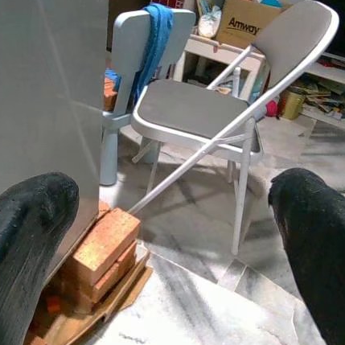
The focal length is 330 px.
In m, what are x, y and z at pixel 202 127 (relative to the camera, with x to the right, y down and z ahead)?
(0.081, -0.127, 0.917)

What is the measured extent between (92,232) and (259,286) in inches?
21.92

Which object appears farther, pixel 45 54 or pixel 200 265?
pixel 200 265

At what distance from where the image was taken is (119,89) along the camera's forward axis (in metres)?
1.068

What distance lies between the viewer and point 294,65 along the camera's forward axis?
0.765 m

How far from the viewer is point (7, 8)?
13.30 inches

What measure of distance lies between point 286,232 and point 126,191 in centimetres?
117.7

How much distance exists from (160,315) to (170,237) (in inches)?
11.18

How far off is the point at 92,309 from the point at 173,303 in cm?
23.4

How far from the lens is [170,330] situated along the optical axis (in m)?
0.866

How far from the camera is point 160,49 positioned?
1029mm

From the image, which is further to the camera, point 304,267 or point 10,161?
point 10,161

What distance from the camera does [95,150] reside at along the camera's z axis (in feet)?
2.320

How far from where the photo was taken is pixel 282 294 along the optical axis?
40.43 inches

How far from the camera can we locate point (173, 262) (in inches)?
40.80

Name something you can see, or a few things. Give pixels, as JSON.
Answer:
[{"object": "cardboard box", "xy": [248, 22]}]

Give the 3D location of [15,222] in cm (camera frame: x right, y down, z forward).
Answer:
(-3.3, 1.1, 6.5)

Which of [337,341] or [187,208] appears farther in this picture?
[187,208]
